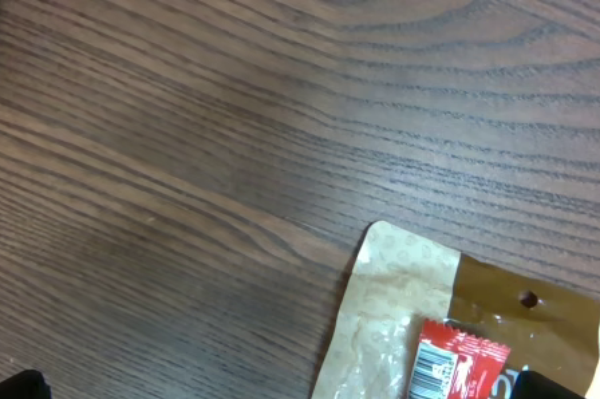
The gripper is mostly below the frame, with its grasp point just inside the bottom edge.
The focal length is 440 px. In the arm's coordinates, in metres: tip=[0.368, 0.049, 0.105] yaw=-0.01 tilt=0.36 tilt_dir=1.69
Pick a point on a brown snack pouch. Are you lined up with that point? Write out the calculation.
Brown snack pouch: at (573, 339)
Spot straight below the gripper: (283, 291)
Gap right in the image ≈ 0.128 m
Gap up in the image ≈ -0.018 m
Image right, in the arm's axes = (cos(yaw), sin(yaw)) = (cos(-0.01), sin(-0.01)) = (1.000, -0.010)
Image up, in the arm's axes = (-sin(yaw), cos(yaw)) = (0.010, 1.000)
Move = gap right × image right + gap up × image up = 0.128 × (1.000, -0.010) + (-0.018) × (0.010, 1.000) = (0.128, -0.019) m
New position = tip + move = (0.368, 0.049) + (0.128, -0.019) = (0.496, 0.030) m
Length of the move = √(0.128² + (-0.019)²) = 0.129 m
Lined up (within 0.02 m)? 0.129 ≥ 0.02, so no
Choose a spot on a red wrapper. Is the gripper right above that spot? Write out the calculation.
Red wrapper: at (457, 360)
Spot straight below the gripper: (283, 291)
Gap right in the image ≈ 0.070 m
Gap up in the image ≈ -0.020 m
Image right, in the arm's axes = (cos(yaw), sin(yaw)) = (cos(-0.01), sin(-0.01)) = (1.000, -0.010)
Image up, in the arm's axes = (-sin(yaw), cos(yaw)) = (0.010, 1.000)
Move = gap right × image right + gap up × image up = 0.070 × (1.000, -0.010) + (-0.020) × (0.010, 1.000) = (0.070, -0.021) m
New position = tip + move = (0.368, 0.049) + (0.070, -0.021) = (0.438, 0.028) m
Length of the move = √(0.070² + (-0.021)²) = 0.073 m
Lined up (within 0.02 m)? 0.073 ≥ 0.02, so no
